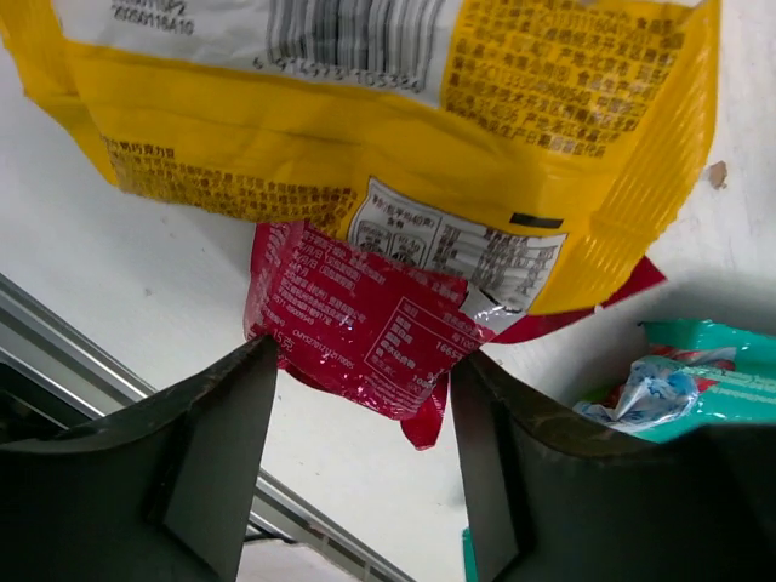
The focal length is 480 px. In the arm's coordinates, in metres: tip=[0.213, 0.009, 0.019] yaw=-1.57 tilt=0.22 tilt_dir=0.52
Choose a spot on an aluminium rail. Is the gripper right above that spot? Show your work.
Aluminium rail: at (73, 334)
Where the gripper would land: (361, 349)
Gap right in the picture ≈ -0.119 m
Gap up in the picture ≈ -0.023 m (measured parallel to the ground, though from here the point appears above the landing spot)
Picture right, in the arm's axes = (cos(yaw), sin(yaw)) = (cos(-1.57), sin(-1.57)) = (0.001, -1.000)
Picture up, in the arm's axes = (-sin(yaw), cos(yaw)) = (1.000, 0.001)
Move = gap right × picture right + gap up × picture up = -0.119 × (0.001, -1.000) + (-0.023) × (1.000, 0.001) = (-0.023, 0.119) m
New position = tip + move = (0.213, 0.009) + (-0.023, 0.119) = (0.190, 0.128) m
Distance to move = √((-0.023)² + 0.119²) = 0.121 m
Lined up (within 0.02 m)? 0.121 ≥ 0.02, so no
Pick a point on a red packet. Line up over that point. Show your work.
Red packet: at (365, 320)
Where the gripper would land: (361, 349)
Gap right in the picture ≈ 0.004 m
Gap up in the picture ≈ 0.028 m
Picture right, in the arm's axes = (cos(yaw), sin(yaw)) = (cos(-1.57), sin(-1.57)) = (0.001, -1.000)
Picture up, in the arm's axes = (-sin(yaw), cos(yaw)) = (1.000, 0.001)
Move = gap right × picture right + gap up × picture up = 0.004 × (0.001, -1.000) + 0.028 × (1.000, 0.001) = (0.028, -0.004) m
New position = tip + move = (0.213, 0.009) + (0.028, -0.004) = (0.241, 0.005) m
Distance to move = √(0.028² + (-0.004)²) = 0.028 m
Lined up before the move (within 0.02 m)? 0.028 ≥ 0.02, so no
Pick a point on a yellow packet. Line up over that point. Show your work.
Yellow packet: at (365, 121)
Where the gripper would land: (361, 349)
Gap right in the picture ≈ 0.006 m
Gap up in the picture ≈ 0.078 m
Picture right, in the arm's axes = (cos(yaw), sin(yaw)) = (cos(-1.57), sin(-1.57)) = (0.001, -1.000)
Picture up, in the arm's axes = (-sin(yaw), cos(yaw)) = (1.000, 0.001)
Move = gap right × picture right + gap up × picture up = 0.006 × (0.001, -1.000) + 0.078 × (1.000, 0.001) = (0.078, -0.006) m
New position = tip + move = (0.213, 0.009) + (0.078, -0.006) = (0.291, 0.003) m
Distance to move = √(0.078² + (-0.006)²) = 0.078 m
Lined up before the move (within 0.02 m)? 0.078 ≥ 0.02, so no
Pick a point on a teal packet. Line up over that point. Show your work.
Teal packet: at (691, 382)
Where the gripper would land: (361, 349)
Gap right in the picture ≈ 0.087 m
Gap up in the picture ≈ 0.014 m (measured parallel to the ground, though from here the point appears below the landing spot)
Picture right, in the arm's axes = (cos(yaw), sin(yaw)) = (cos(-1.57), sin(-1.57)) = (0.001, -1.000)
Picture up, in the arm's axes = (-sin(yaw), cos(yaw)) = (1.000, 0.001)
Move = gap right × picture right + gap up × picture up = 0.087 × (0.001, -1.000) + 0.014 × (1.000, 0.001) = (0.014, -0.087) m
New position = tip + move = (0.213, 0.009) + (0.014, -0.087) = (0.227, -0.078) m
Distance to move = √(0.014² + (-0.087)²) = 0.088 m
Lined up before the move (within 0.02 m)? 0.088 ≥ 0.02, so no
